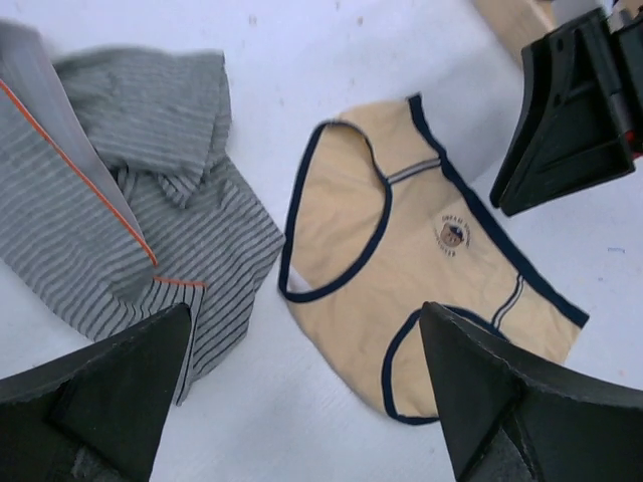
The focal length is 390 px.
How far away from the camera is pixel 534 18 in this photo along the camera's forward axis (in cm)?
39.7

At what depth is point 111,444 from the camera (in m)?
0.09

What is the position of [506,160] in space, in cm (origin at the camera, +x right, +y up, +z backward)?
(13.5, 6.3, -29.3)

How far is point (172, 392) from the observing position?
13.0 cm

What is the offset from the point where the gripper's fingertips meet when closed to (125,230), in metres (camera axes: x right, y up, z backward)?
(-0.123, 0.033, -0.103)

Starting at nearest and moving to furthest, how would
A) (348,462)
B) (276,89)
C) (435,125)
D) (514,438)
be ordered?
(514,438) < (348,462) < (276,89) < (435,125)

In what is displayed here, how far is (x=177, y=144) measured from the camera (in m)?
0.28

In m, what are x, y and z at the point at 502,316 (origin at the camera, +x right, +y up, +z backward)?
(0.163, -0.068, -0.364)

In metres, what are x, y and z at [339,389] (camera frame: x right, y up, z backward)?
(0.009, -0.114, -0.307)

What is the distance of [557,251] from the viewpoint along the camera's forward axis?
402 millimetres

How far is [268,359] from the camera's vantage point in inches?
11.68

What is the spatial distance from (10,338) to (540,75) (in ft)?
1.31

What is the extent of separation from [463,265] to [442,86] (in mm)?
186

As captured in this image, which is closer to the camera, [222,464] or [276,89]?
[222,464]

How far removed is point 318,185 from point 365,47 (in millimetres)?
156

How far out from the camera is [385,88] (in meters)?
0.38

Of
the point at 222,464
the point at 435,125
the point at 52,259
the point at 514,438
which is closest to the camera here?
the point at 514,438

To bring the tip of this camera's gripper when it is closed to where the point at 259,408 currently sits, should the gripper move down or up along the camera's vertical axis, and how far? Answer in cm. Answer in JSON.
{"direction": "down", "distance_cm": 9.6}

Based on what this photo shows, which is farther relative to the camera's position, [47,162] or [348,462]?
[348,462]

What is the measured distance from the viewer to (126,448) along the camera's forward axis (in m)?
0.10

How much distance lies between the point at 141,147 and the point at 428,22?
0.32 m

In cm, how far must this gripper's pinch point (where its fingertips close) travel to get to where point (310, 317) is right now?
16.8

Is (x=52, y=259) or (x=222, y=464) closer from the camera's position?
(x=52, y=259)

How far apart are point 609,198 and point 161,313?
496mm

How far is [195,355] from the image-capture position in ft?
0.91

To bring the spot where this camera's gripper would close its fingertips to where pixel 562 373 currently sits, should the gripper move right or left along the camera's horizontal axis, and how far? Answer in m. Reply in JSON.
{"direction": "right", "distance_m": 0.058}

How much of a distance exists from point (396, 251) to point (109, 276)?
0.22 metres
